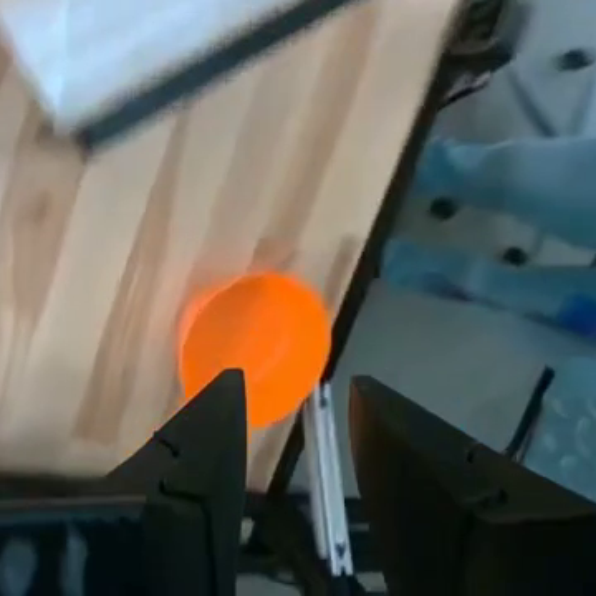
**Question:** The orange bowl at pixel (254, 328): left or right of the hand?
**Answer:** left

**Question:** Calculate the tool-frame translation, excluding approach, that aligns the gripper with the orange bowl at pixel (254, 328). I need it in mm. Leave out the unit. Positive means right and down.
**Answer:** -13, 108

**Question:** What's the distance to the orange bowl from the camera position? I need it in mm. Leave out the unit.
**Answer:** 424

